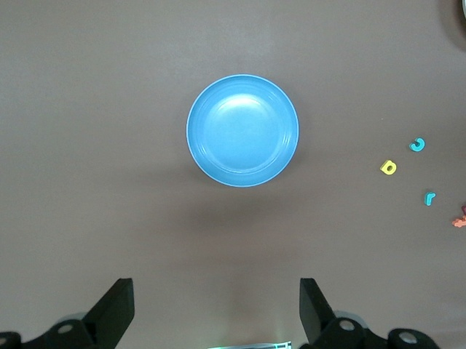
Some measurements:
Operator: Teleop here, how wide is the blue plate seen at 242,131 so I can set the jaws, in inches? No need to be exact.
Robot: Best guess: 8 inches.
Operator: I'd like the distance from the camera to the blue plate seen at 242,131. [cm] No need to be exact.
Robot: It's 51 centimeters away.
